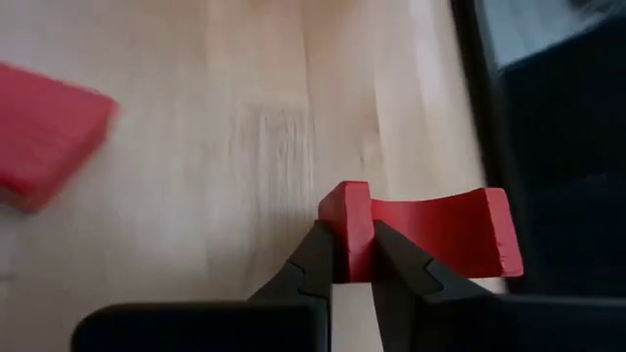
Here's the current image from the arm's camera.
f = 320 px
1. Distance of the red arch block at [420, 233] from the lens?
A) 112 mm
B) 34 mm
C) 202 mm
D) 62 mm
A
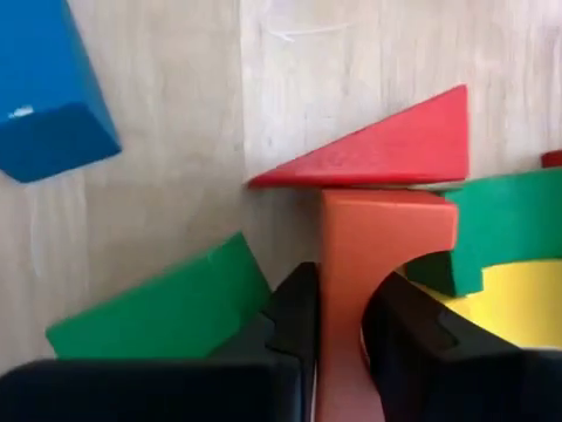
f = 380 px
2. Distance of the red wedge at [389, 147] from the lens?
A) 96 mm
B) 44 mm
A
